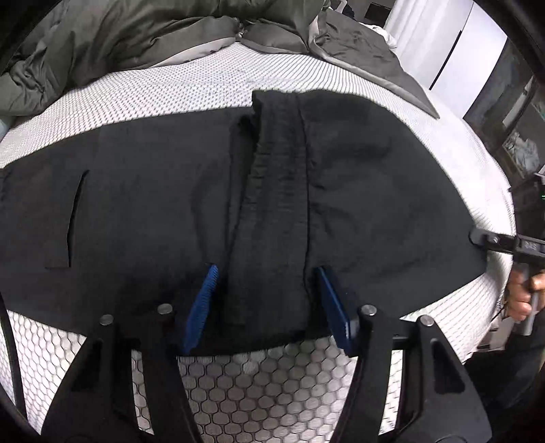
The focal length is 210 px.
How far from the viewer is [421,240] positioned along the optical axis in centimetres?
14.7

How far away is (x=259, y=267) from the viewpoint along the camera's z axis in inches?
5.03

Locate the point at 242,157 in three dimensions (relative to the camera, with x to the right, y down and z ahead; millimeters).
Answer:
(-24, -56, 186)

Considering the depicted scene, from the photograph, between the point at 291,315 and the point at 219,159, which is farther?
the point at 219,159

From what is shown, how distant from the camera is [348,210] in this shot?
151 millimetres

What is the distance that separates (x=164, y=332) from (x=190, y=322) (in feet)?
0.039

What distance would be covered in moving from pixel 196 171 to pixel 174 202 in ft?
0.117

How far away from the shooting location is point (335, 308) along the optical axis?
85mm

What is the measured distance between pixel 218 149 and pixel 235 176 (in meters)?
0.040

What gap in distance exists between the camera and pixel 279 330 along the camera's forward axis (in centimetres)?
11.0

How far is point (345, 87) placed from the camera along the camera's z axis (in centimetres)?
41.4

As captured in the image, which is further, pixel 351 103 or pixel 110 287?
pixel 351 103

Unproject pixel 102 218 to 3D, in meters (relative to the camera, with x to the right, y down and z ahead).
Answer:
(-0.142, 0.000, 0.139)

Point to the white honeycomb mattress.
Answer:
(143,92)

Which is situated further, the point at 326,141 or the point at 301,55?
the point at 301,55

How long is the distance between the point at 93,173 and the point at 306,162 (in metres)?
0.205

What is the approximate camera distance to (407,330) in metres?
0.062

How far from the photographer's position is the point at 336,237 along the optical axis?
0.141 meters

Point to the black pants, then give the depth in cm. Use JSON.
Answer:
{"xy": [153, 191], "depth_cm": 16.4}
